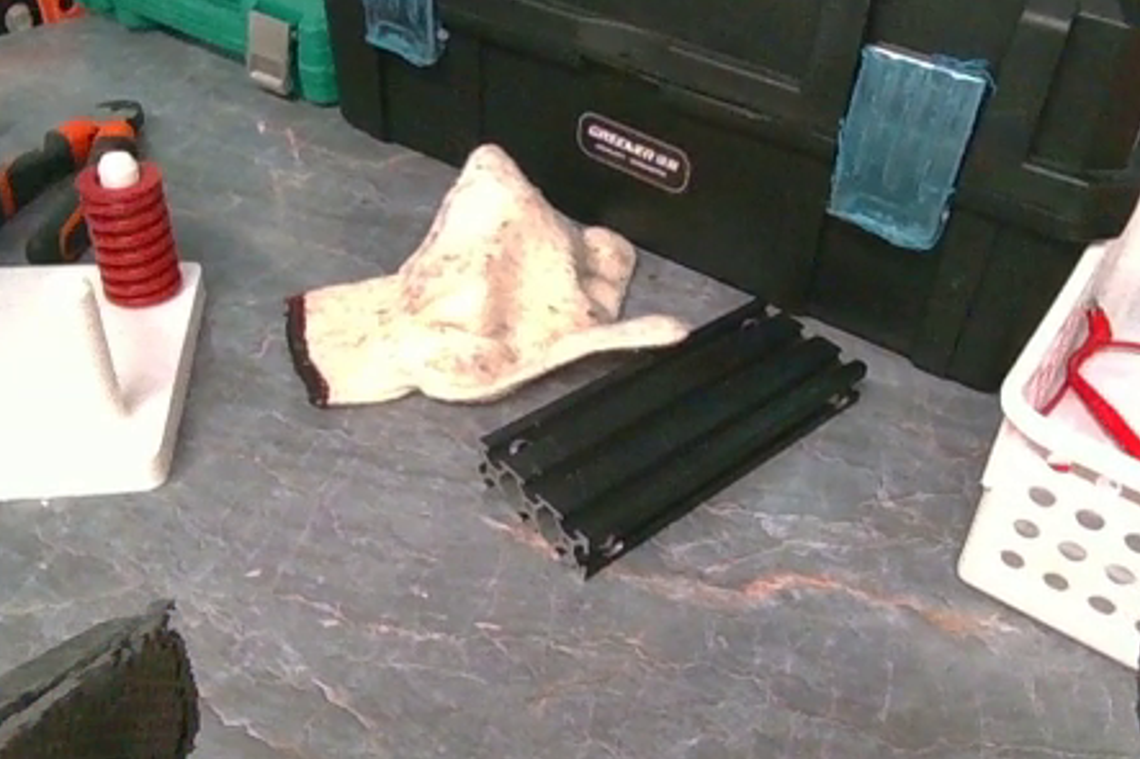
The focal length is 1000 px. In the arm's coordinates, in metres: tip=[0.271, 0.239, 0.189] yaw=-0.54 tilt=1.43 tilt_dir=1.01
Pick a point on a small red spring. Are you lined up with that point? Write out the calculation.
Small red spring: at (129, 225)
Where the gripper would land if lowered vertically: below the image
Offset right in the image: about -0.176 m
Offset up in the image: about 0.256 m
Image right, in the arm's axes = (cos(yaw), sin(yaw)) = (cos(-0.54), sin(-0.54)) = (0.858, -0.514)
Image up, in the arm's axes = (-sin(yaw), cos(yaw)) = (0.514, 0.858)
Move = offset right * image right + offset up * image up = -0.176 * (0.858, -0.514) + 0.256 * (0.514, 0.858) = (-0.019, 0.310) m
New position = tip + move = (0.271, 0.239) + (-0.019, 0.310) = (0.252, 0.549) m
Length of the move = sqrt((-0.019)^2 + 0.310^2) = 0.311 m
Lined up (within 0.02 m)? 0.311 >= 0.02, so no
